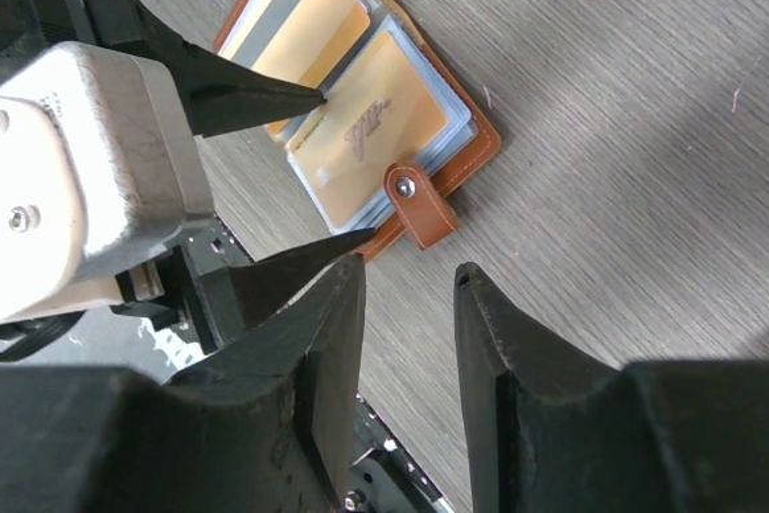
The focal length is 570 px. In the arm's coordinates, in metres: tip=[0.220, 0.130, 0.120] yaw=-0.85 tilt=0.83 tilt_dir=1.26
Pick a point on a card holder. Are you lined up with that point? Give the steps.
Card holder: pixel (407, 205)
Spot straight below the gripper: (538, 202)
Error right in the picture ≈ -0.049 m
Error up in the picture ≈ -0.002 m
Picture right, in the arm's axes = (cos(yaw), sin(yaw)) = (cos(-0.85), sin(-0.85)) = (0.660, -0.751)
Picture up, in the arm's axes = (-sin(yaw), cos(yaw)) = (0.751, 0.660)
Move = error right * picture right + error up * picture up = -0.049 * (0.660, -0.751) + (-0.002) * (0.751, 0.660) = (-0.034, 0.035) m
New position = tip + move = (0.220, 0.130) + (-0.034, 0.035) = (0.186, 0.165) m
Length of the move = sqrt((-0.034)^2 + 0.035^2) = 0.049 m
Lined up (within 0.02 m)? 0.049 >= 0.02, so no
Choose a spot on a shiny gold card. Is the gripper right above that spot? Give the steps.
Shiny gold card: pixel (381, 117)
Spot straight below the gripper: (538, 202)
Error right in the picture ≈ -0.070 m
Error up in the picture ≈ 0.036 m
Picture right, in the arm's axes = (cos(yaw), sin(yaw)) = (cos(-0.85), sin(-0.85)) = (0.660, -0.751)
Picture up, in the arm's axes = (-sin(yaw), cos(yaw)) = (0.751, 0.660)
Move = error right * picture right + error up * picture up = -0.070 * (0.660, -0.751) + 0.036 * (0.751, 0.660) = (-0.019, 0.076) m
New position = tip + move = (0.220, 0.130) + (-0.019, 0.076) = (0.201, 0.206) m
Length of the move = sqrt((-0.019)^2 + 0.076^2) = 0.078 m
Lined up (within 0.02 m)? 0.078 >= 0.02, so no
